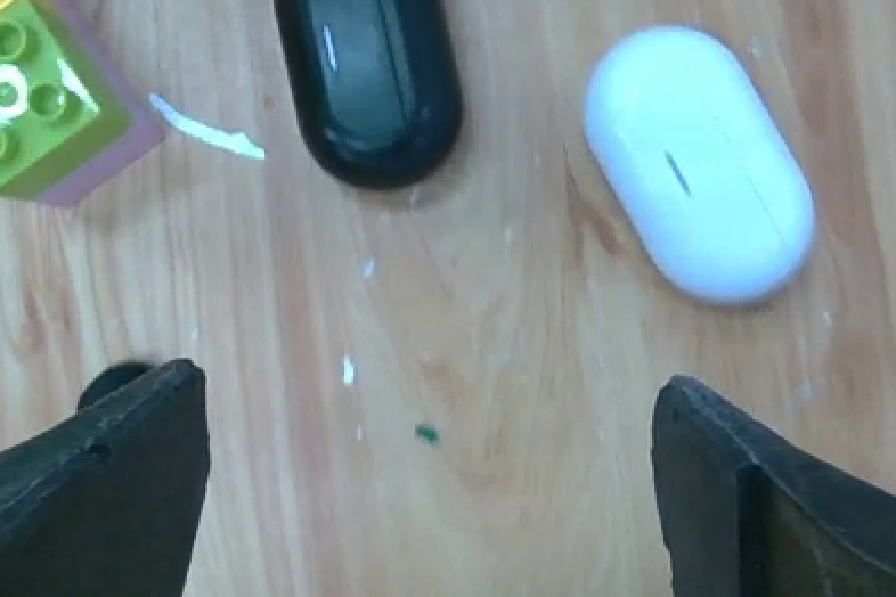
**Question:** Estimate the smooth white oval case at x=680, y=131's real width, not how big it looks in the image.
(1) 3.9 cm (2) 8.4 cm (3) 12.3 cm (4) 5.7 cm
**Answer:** (1)

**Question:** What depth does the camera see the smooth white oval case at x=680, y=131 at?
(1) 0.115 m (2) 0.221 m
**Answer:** (2)

